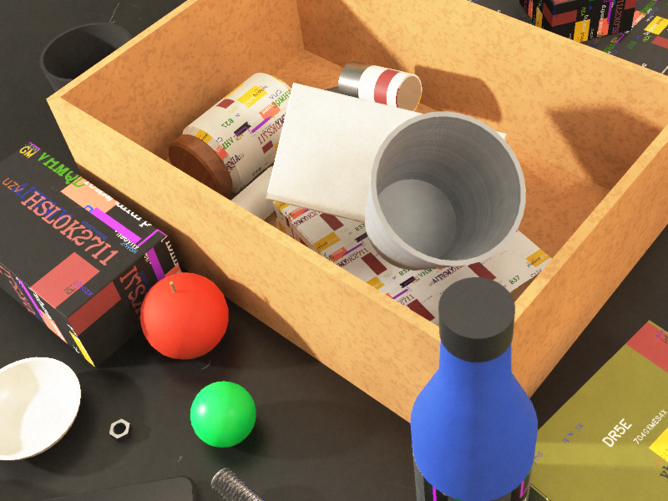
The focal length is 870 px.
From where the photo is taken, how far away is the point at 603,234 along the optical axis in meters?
0.529

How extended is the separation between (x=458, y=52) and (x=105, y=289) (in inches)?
12.93

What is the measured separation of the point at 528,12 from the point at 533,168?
6.67 inches

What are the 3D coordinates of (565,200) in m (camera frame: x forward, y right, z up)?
(0.678, 0.179, 0.038)

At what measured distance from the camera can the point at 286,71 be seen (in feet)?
2.679

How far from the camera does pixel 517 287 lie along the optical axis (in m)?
0.593

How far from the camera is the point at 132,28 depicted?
2.929ft

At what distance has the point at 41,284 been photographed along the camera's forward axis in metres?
0.602

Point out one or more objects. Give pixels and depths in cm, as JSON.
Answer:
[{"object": "box", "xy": [76, 254], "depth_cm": 61.6}, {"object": "nut", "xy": [123, 435], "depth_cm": 58.3}]

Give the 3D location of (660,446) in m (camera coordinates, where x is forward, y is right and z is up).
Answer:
(0.508, 0.189, -0.114)

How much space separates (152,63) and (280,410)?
297 mm

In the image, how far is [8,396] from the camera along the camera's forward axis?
613 mm

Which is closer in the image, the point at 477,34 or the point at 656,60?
the point at 477,34

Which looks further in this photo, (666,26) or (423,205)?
(666,26)

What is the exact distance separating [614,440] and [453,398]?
18.3cm

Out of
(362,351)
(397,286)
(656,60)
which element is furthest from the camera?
(656,60)

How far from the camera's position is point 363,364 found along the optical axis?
56.2 centimetres

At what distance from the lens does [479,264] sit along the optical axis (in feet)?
1.997
